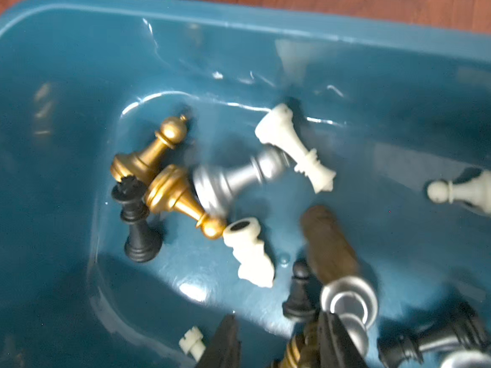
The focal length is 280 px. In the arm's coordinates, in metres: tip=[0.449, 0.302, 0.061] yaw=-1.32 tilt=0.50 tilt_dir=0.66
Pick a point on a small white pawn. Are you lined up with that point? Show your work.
Small white pawn: pixel (480, 191)
Going straight down, the gripper lands at: (302, 288)
Error right in the picture ~ 0.071 m
Error up in the picture ~ 0.044 m
Picture right, in the arm's axes = (cos(yaw), sin(yaw)) = (cos(-1.32), sin(-1.32)) = (0.248, -0.969)
Picture up, in the arm's axes = (-sin(yaw), cos(yaw)) = (0.969, 0.248)
Move = error right * picture right + error up * picture up = 0.071 * (0.248, -0.969) + 0.044 * (0.969, 0.248) = (0.060, -0.058) m
New position = tip + move = (0.449, 0.302) + (0.060, -0.058) = (0.509, 0.244) m
Length of the move = sqrt(0.060**2 + (-0.058)**2) = 0.083 m
Lined up (within 0.02 m)? 0.083 >= 0.02, so no
